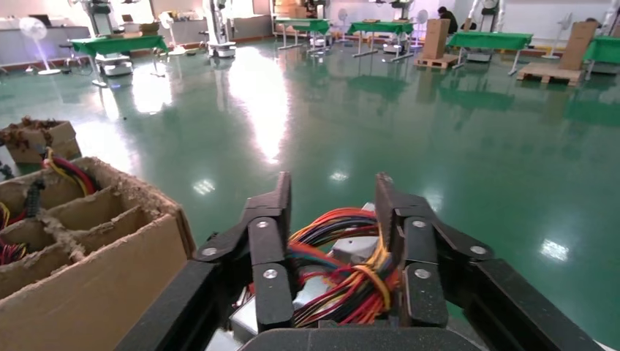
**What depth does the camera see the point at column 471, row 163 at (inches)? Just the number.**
112.5

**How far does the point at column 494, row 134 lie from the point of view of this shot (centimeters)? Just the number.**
350.4

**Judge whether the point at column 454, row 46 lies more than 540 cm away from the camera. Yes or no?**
Yes.

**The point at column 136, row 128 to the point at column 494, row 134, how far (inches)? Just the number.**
156.1

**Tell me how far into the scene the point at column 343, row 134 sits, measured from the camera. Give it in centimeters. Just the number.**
342.7

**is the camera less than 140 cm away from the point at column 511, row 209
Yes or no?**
No.

